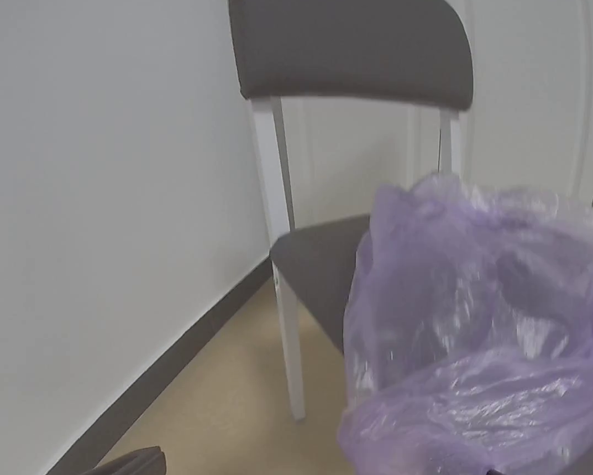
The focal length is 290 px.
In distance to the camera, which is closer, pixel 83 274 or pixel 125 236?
pixel 83 274

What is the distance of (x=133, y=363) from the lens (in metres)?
0.58

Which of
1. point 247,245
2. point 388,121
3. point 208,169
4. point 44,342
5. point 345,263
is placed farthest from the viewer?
point 247,245

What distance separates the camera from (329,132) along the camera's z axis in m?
0.74

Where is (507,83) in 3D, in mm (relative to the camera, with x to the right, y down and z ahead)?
(455, -366, 533)

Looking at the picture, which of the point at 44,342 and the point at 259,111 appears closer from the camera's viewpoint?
the point at 259,111

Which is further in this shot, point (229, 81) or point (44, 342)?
point (229, 81)

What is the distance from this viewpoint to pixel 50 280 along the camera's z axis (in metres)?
0.42

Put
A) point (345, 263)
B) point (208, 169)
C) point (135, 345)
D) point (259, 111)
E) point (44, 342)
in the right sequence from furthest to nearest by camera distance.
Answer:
point (208, 169)
point (135, 345)
point (44, 342)
point (259, 111)
point (345, 263)

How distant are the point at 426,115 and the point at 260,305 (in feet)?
2.54

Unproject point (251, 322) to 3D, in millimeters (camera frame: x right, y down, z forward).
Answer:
(-149, 274, 906)

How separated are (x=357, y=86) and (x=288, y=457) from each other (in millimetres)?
643

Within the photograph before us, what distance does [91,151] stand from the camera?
0.51m

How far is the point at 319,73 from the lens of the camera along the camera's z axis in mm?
338

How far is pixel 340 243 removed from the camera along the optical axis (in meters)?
0.32

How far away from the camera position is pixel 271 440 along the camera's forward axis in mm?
495

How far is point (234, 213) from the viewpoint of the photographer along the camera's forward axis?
0.95 meters

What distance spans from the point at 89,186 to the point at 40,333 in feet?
0.97

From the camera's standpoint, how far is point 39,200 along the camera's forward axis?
41.1 cm

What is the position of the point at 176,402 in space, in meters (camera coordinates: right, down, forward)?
(-0.308, 0.403, 0.602)

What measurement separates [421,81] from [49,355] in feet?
2.55

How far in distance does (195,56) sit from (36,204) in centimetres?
58.8

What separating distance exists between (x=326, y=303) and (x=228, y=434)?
501mm
